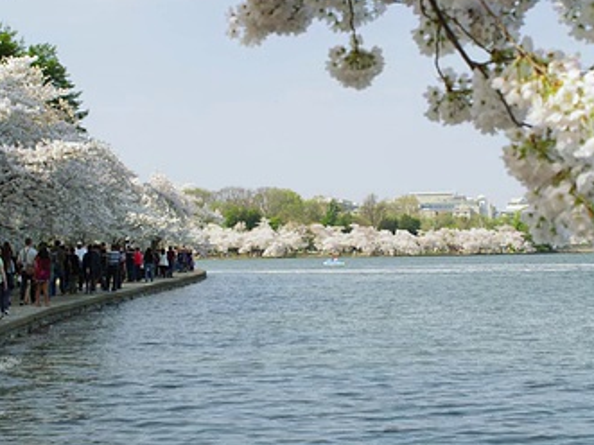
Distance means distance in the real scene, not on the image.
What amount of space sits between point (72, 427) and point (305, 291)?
47418 mm

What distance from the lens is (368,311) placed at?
137ft

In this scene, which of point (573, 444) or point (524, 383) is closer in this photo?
point (573, 444)

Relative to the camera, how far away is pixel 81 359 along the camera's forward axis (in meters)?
21.8

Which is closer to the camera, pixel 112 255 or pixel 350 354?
pixel 350 354

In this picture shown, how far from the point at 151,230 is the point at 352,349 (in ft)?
172

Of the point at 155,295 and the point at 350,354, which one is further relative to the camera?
the point at 155,295

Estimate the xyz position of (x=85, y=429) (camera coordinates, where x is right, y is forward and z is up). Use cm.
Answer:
(-243, 1429, -238)

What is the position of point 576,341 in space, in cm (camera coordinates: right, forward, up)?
(641, 2869, -273)

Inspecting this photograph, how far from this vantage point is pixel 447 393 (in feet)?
60.0

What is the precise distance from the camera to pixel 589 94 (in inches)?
134

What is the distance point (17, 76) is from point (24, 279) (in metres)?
6.99

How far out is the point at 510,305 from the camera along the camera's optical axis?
46486mm

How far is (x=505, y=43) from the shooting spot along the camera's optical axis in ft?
14.8

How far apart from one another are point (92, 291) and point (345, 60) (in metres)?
39.9

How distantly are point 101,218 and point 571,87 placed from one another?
40.4m

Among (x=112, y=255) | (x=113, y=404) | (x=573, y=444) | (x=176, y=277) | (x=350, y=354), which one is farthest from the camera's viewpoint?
(x=176, y=277)

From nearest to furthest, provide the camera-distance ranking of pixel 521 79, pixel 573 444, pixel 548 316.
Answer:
1. pixel 521 79
2. pixel 573 444
3. pixel 548 316

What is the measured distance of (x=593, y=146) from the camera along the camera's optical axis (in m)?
3.38

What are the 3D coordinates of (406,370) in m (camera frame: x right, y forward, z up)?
(1.89, 21.64, -2.56)

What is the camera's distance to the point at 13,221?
1408 inches

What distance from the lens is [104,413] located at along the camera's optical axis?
15568 mm

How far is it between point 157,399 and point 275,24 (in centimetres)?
1226
